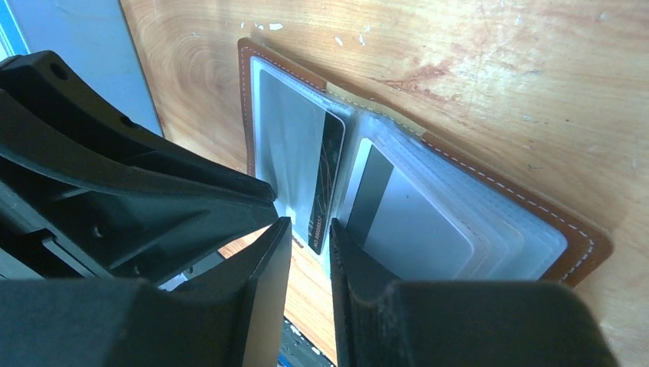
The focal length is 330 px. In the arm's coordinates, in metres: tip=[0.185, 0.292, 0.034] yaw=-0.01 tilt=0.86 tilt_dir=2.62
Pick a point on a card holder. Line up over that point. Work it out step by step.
Card holder: pixel (440, 217)
Spot straight below the gripper: (322, 216)
Offset right in the image ~ 0.057 m
Offset up in the image ~ 0.030 m
Image right, in the arm's axes = (cos(yaw), sin(yaw)) = (cos(-0.01), sin(-0.01)) = (1.000, -0.010)
Image up, in the arm's axes = (-sin(yaw), cos(yaw)) = (0.010, 1.000)
Move = offset right * image right + offset up * image up = 0.057 * (1.000, -0.010) + 0.030 * (0.010, 1.000) = (0.057, 0.029) m
New position = tip + move = (0.185, 0.292) + (0.057, 0.029) = (0.242, 0.321) m
Length of the move = sqrt(0.057**2 + 0.029**2) = 0.064 m
Lined up before moving (within 0.02 m)? 0.064 >= 0.02, so no
